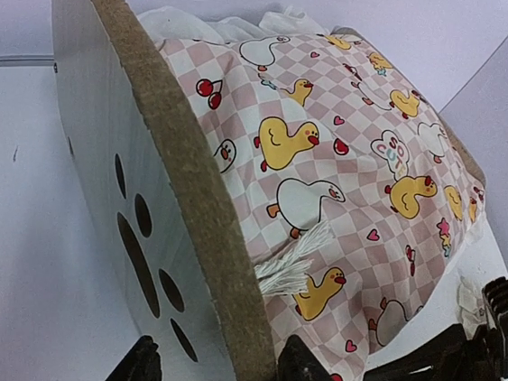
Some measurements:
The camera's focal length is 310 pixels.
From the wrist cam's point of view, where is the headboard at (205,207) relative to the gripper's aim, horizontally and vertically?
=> 0.003 metres left / 0.057 metres up.
